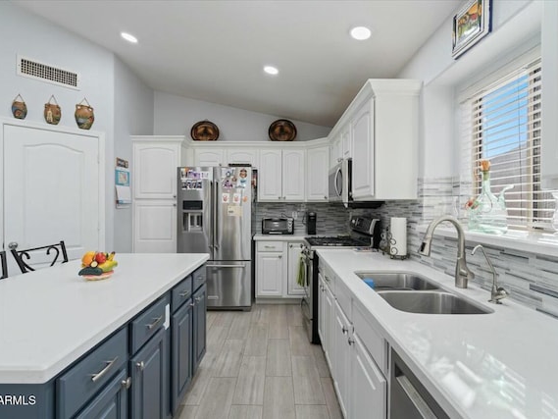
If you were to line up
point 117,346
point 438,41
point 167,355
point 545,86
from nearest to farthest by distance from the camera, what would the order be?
point 545,86 < point 117,346 < point 167,355 < point 438,41

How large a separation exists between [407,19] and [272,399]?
2629mm

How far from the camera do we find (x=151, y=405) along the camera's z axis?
1.36 meters

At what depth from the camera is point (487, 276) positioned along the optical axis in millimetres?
1414

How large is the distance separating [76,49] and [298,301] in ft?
13.0

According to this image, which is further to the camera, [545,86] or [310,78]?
[310,78]

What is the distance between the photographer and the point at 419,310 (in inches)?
57.3

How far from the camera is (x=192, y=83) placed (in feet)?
13.0

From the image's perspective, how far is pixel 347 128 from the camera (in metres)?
2.91

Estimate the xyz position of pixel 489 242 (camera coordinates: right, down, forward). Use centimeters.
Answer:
(94, 15, 132)

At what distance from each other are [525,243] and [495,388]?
2.32ft

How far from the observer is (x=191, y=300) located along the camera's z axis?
6.60 ft

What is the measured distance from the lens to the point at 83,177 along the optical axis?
3236mm

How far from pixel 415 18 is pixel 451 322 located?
5.86 ft

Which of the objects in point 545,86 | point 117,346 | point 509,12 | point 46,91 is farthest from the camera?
point 46,91

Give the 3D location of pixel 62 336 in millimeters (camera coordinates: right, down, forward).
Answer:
(-634, 370, 866)

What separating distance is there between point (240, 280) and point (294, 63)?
2.55 m

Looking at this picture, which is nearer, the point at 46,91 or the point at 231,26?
the point at 231,26

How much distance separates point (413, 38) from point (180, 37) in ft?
6.67

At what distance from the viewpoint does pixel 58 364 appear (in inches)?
29.6

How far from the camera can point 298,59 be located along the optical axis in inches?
105

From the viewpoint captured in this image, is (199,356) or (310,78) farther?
(310,78)

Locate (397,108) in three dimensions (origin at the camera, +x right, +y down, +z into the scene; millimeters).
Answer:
(856, -729, 2140)
